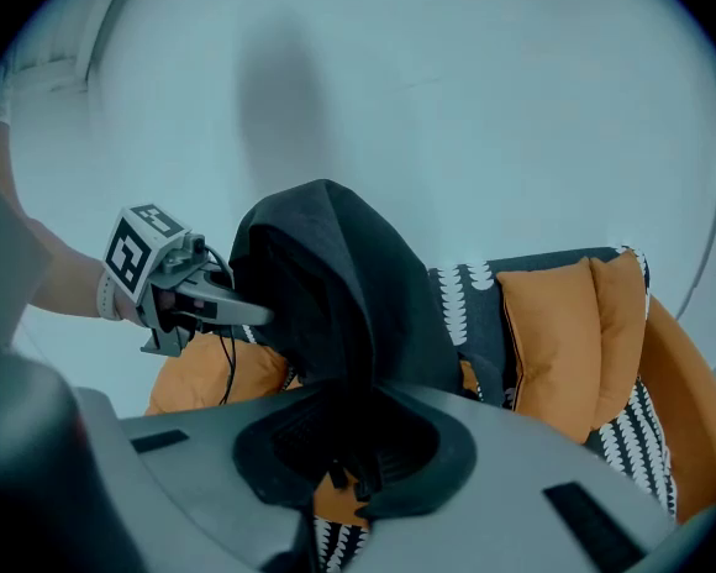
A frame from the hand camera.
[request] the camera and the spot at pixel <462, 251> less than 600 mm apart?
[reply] Yes.
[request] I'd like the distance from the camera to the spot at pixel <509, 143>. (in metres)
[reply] The camera is 0.223 m from the spot at pixel <509, 143>.
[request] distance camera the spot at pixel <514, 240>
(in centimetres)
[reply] It's roughly 31.3 cm from the lens.
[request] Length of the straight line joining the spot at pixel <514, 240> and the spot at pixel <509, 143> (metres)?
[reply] Roughly 0.191 m in a straight line.
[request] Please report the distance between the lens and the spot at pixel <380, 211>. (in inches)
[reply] About 14.9 in.
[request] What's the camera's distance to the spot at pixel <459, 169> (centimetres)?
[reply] Close to 28.3 cm.
